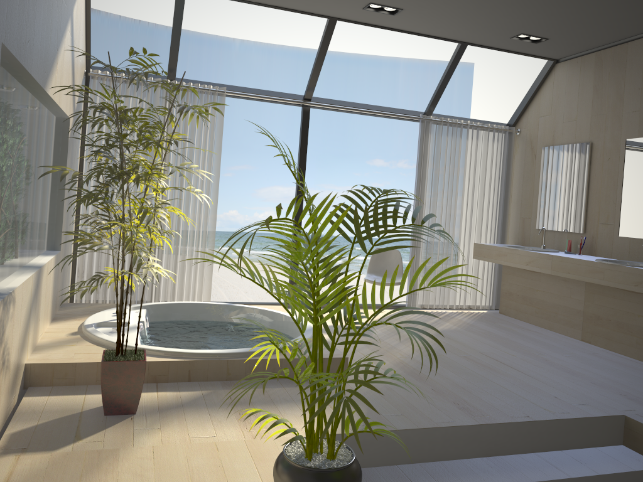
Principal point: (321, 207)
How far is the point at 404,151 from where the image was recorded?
1633 centimetres

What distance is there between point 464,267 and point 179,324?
322 cm

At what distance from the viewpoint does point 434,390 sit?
3.36m

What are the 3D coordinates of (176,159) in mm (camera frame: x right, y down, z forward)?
(-1337, -441, 5111)

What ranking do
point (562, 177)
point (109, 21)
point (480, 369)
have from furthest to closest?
point (109, 21), point (562, 177), point (480, 369)

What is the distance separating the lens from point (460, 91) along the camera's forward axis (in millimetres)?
16295

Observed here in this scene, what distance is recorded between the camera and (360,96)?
53.3ft

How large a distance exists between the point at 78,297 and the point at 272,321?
1.78 m

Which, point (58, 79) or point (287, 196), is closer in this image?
point (58, 79)

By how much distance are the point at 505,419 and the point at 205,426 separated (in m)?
1.57

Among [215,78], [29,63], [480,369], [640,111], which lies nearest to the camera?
[29,63]

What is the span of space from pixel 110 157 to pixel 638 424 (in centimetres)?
314

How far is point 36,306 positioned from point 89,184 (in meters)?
1.96

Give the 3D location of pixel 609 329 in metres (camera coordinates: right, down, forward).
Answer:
(2.48, 1.05, 4.79)

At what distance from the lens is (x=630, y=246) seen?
4801 mm

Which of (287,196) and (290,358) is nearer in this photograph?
(290,358)

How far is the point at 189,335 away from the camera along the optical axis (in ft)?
13.6

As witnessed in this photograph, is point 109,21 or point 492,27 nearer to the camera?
point 492,27

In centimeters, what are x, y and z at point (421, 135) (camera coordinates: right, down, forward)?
(107, -77, 593)

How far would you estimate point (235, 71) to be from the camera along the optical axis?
51.3 feet

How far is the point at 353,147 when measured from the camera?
16252mm

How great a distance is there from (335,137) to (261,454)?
46.6ft

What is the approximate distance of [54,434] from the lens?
2.38 m
